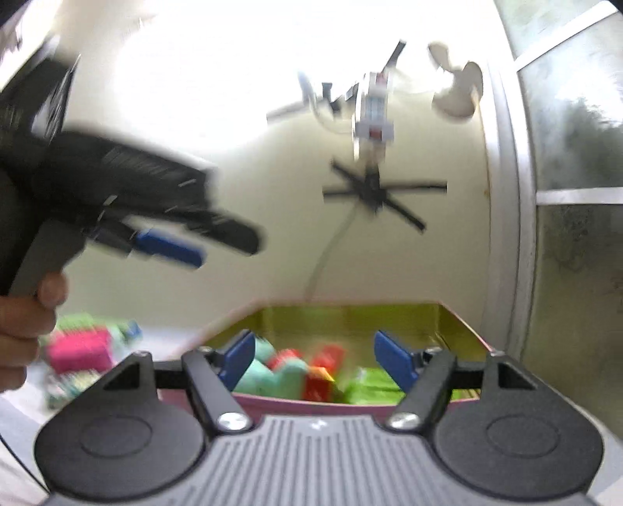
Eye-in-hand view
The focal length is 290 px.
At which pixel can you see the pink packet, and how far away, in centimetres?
(x=77, y=350), 29.1 cm
